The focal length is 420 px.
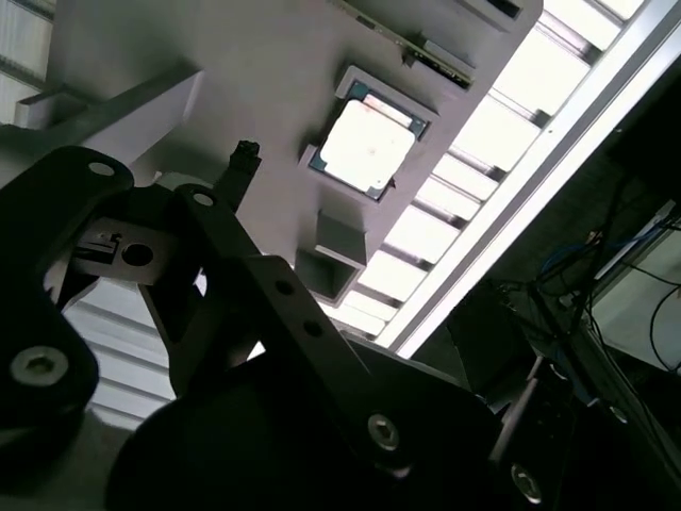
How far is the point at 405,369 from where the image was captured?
0.095 metres

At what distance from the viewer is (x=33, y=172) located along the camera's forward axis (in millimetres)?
81

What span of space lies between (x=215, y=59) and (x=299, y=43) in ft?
0.152

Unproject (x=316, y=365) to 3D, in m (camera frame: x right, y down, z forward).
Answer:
(-0.004, 0.018, 0.069)

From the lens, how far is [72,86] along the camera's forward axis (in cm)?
23.5

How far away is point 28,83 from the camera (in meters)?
0.238

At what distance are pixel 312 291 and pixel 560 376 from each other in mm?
170

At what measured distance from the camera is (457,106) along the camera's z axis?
237 mm

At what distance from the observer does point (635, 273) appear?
3.776ft

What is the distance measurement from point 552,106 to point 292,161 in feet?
0.511

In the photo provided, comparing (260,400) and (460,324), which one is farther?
(460,324)

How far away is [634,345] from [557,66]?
1406 mm

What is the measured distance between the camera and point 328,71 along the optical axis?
228mm

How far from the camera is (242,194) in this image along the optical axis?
121 mm

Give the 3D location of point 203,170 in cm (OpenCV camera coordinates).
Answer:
(-8.3, -5.1, 25.9)

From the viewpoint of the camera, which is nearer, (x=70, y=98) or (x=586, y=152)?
(x=70, y=98)

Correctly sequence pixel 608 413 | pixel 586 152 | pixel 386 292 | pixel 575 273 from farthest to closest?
pixel 575 273, pixel 386 292, pixel 586 152, pixel 608 413

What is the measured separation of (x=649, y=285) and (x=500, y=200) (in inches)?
46.87

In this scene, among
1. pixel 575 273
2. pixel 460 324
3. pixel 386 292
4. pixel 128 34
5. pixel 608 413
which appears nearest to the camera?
pixel 608 413

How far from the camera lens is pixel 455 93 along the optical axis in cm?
21.1

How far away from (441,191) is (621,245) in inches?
37.64

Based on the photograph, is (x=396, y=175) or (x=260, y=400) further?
(x=396, y=175)

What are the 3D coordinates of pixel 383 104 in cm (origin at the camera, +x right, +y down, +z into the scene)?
(2.4, -7.9, 22.4)
